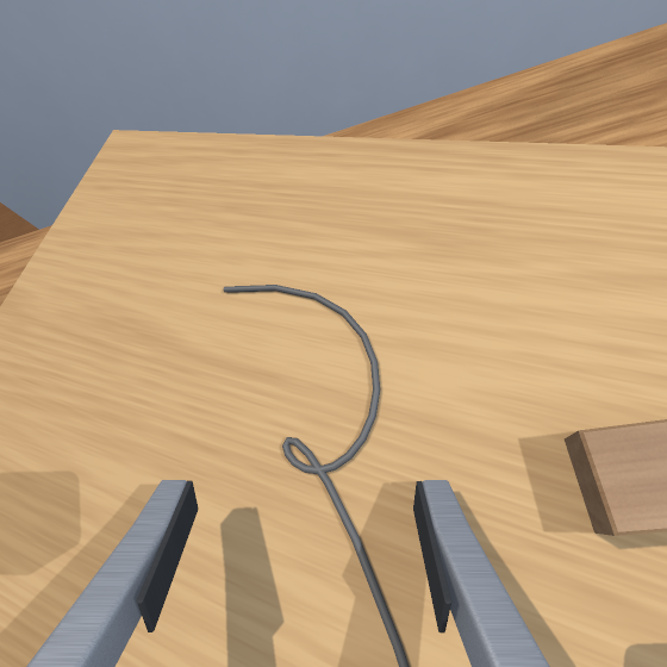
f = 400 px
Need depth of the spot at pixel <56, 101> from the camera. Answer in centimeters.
47.5 cm.
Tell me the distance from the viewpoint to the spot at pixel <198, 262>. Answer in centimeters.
21.3 cm.
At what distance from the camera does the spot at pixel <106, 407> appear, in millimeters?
191 mm.
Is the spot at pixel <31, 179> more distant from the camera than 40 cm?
Yes.
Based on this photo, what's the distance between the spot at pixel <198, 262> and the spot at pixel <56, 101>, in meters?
0.435 m.
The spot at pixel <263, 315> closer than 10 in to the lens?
Yes.
